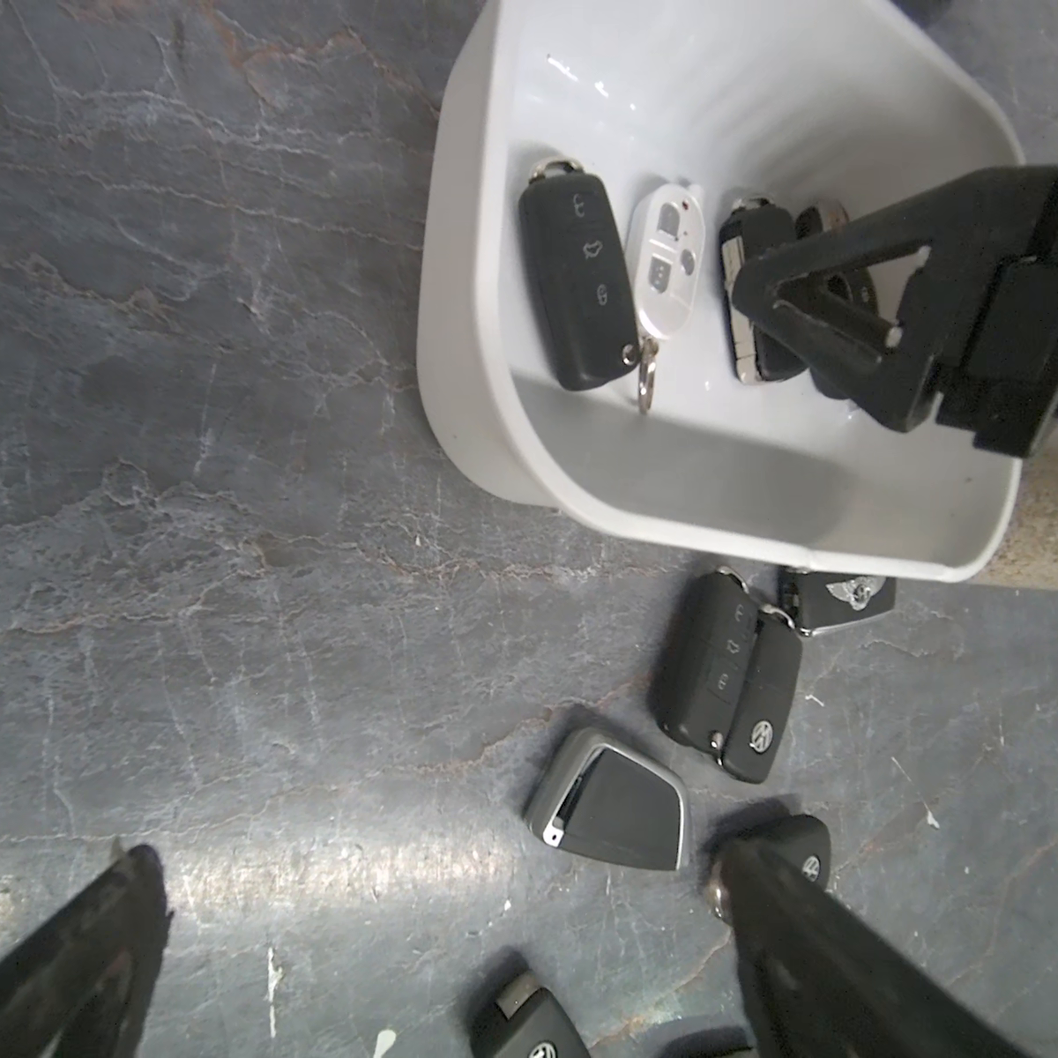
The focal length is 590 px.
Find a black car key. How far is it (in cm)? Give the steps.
Location: (570, 236)
Edge pixels: (532, 284), (625, 261)
Apparent span = √((625 − 532)² + (284 − 261)²) = 96 px
True span ≈ 3.3 cm
Distance = focal length × true span / apparent span = 590 × 3.3 / 96 = 20.3 cm
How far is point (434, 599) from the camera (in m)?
0.195
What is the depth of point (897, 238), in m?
0.172
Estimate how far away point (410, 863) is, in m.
0.194
